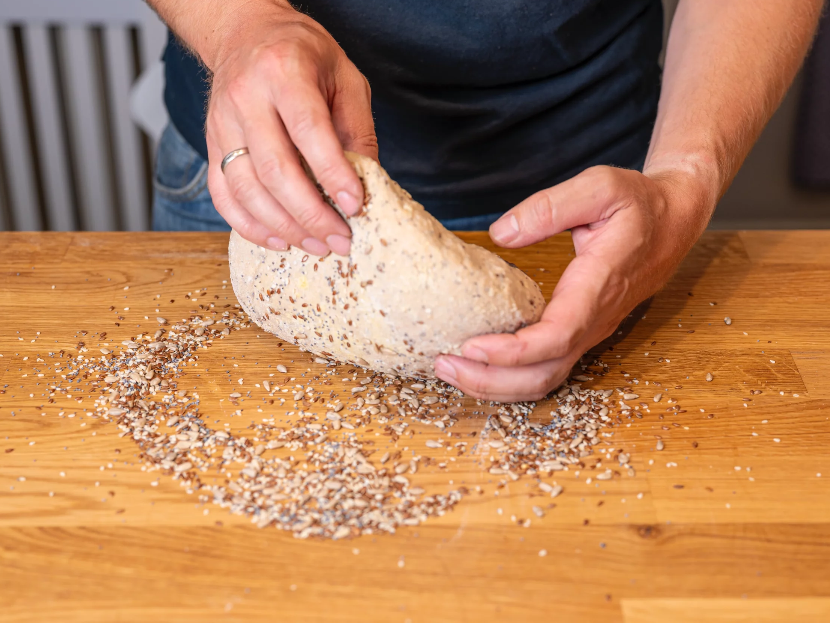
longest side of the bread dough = 0.190 m
